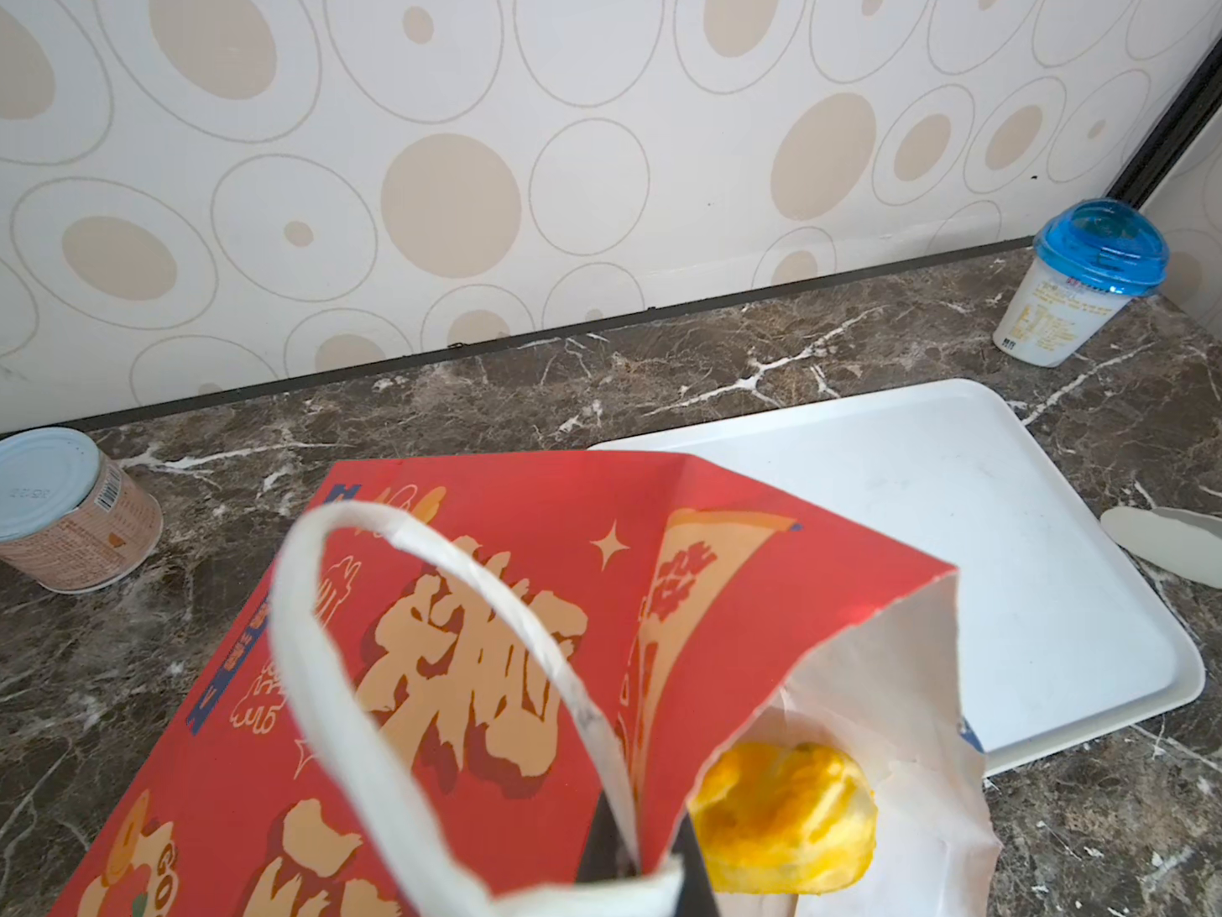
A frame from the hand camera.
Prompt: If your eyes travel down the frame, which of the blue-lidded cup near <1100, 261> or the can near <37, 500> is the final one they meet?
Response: The can.

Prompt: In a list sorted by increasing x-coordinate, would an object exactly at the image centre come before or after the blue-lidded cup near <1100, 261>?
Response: Before.

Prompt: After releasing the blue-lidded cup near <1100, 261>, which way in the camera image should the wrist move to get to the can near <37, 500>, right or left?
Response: Left.

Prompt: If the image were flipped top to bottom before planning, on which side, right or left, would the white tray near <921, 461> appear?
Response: Right.

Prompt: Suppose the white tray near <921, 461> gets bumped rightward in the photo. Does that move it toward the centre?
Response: No.

